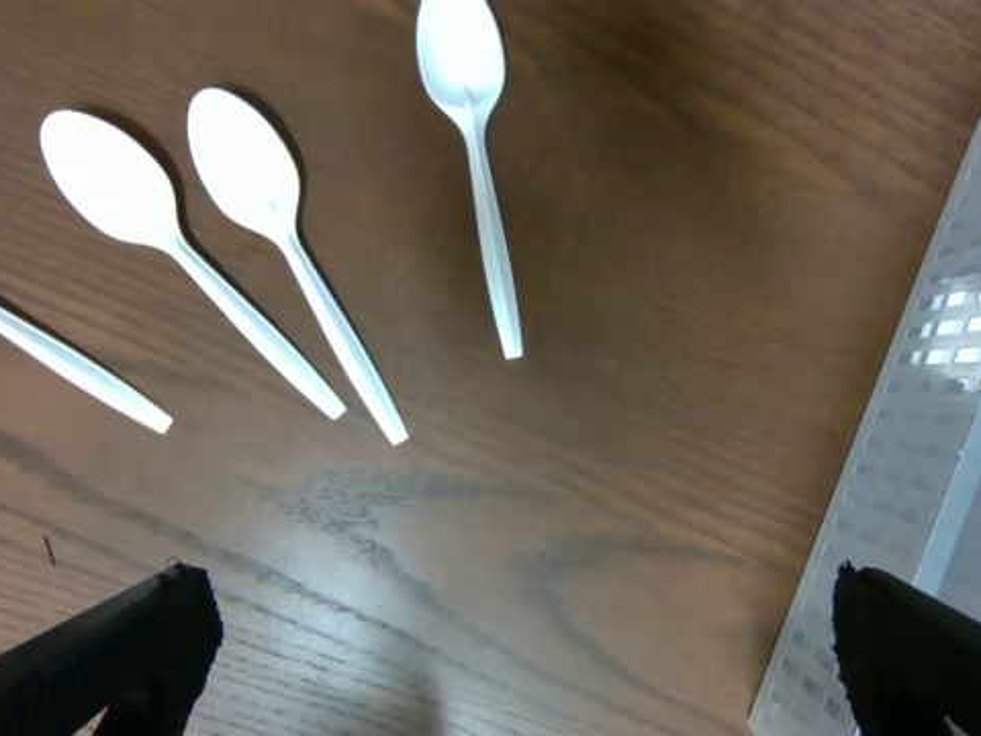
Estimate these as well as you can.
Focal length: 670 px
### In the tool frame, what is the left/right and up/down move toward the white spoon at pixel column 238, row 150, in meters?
0.119 meters left and 0.032 meters up

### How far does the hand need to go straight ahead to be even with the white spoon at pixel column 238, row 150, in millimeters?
~223 millimeters

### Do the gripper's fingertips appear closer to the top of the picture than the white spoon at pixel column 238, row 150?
no

